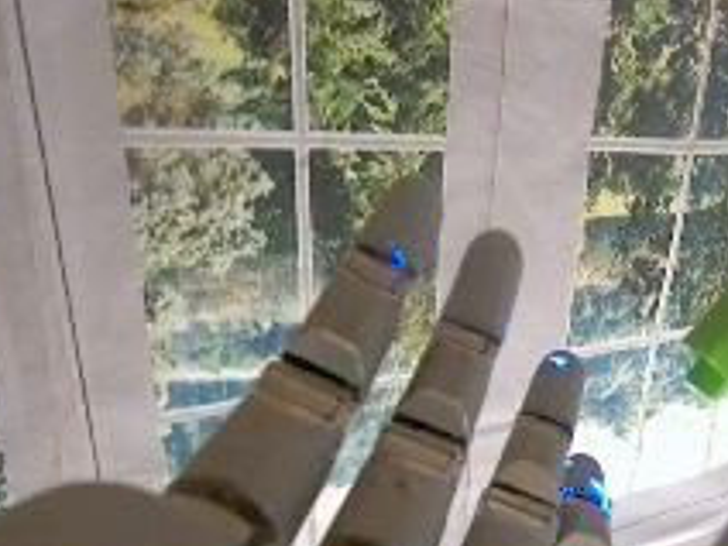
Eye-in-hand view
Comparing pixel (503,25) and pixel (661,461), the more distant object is pixel (661,461).
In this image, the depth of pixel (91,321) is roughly 62.1 cm.
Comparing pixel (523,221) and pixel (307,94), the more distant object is pixel (523,221).
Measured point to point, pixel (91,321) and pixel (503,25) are 37.5 cm apart.
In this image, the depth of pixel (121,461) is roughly 66.5 cm.
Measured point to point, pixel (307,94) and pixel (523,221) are 22.2 cm apart.
